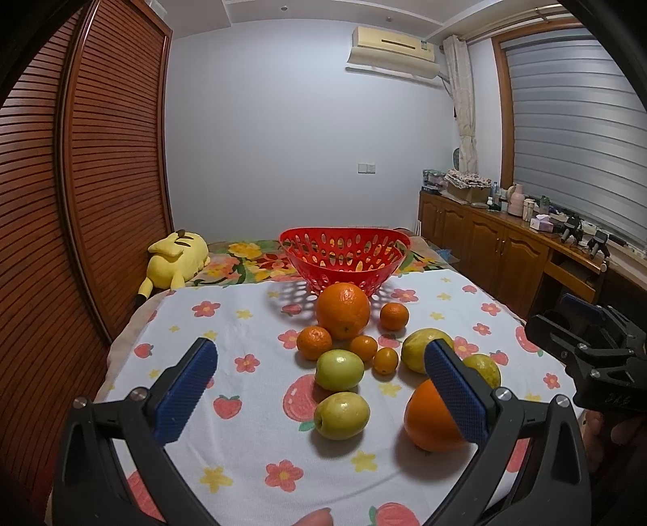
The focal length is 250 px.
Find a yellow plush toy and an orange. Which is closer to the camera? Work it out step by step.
Yellow plush toy: at (180, 254), depth ≈ 95.4 cm
Orange: at (342, 309), depth ≈ 31.9 cm
Comparison: 31.9 < 95.4
Closer to the camera: orange
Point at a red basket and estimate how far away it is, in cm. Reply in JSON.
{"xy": [326, 256], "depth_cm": 55.7}
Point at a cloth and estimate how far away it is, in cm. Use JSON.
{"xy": [248, 452], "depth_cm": 18.7}
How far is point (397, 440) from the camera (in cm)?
20.0
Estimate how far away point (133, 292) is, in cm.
78.2
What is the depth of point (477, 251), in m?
1.57
